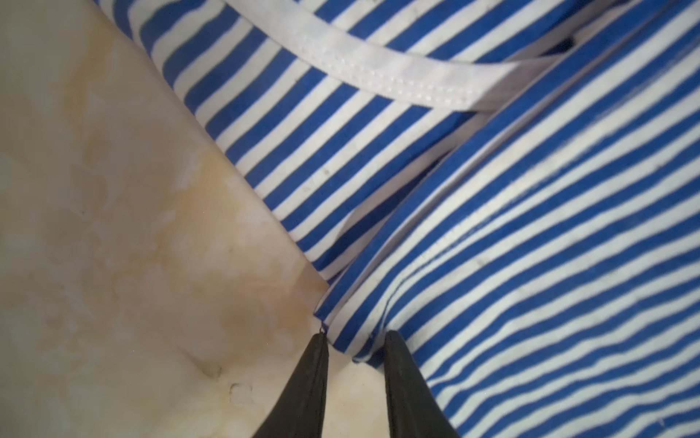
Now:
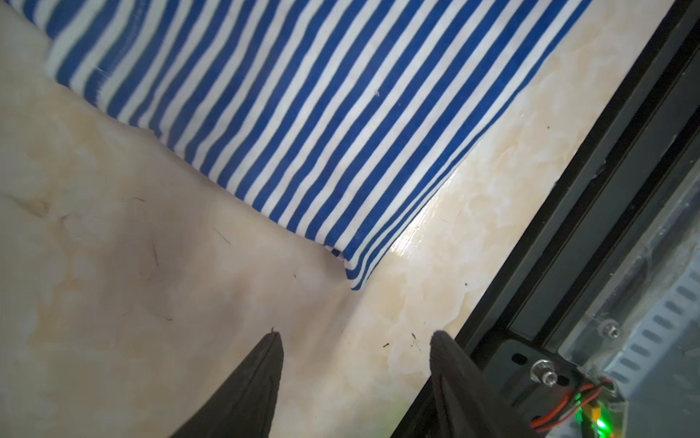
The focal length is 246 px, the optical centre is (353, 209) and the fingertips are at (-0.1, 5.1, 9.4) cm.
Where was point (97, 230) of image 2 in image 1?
[265, 404]
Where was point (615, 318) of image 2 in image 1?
out of view
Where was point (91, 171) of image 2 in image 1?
[283, 353]
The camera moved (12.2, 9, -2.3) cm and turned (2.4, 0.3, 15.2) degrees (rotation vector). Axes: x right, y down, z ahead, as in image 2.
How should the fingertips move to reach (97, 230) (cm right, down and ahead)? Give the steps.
In image 1: (265, 404)
Lens distortion: small
Corrected for the turn = (265, 404) rotated by (-2.4, -0.3, -15.2) degrees = (318, 439)
Shift in x = 318 - 97 = 221 px
Pixels from centre = 318 - 353 = -35 px
Depth = (focal length * move right - pixels from centre * move ahead) / shift = (246 * 12.2 - (-35) * (-2.3)) / 221 = (3001.2 - 80.5) / 221 = 2920.7 / 221 = 13.2 cm
Right of the camera = (x - centre x) * depth / focal length = (97 - 353) * 13.2 / 246 = -13.7 cm
Down from the camera = (y - centre y) * depth / focal length = (230 - 209) * 13.2 / 246 = 1.1 cm
Offset = (right, down, depth) - fingertips = (-13.7, 1.1, 13.2) - (-0.1, 5.1, 9.4) = (-13.6, -4.0, 3.8) cm
Would closing now pinch that exact spot? no
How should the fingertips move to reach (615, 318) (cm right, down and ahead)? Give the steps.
In image 1: out of view, so can't triangulate
Depth by eye ~ 15.4 cm
Right of the camera ~ 16.5 cm
Down from the camera ~ 6.4 cm
Offset = (right, down, depth) - fingertips = (16.5, 6.4, 15.4) - (-0.1, 5.1, 9.4) = (16.6, 1.3, 6.0) cm
Would closing now pinch that exact spot? no
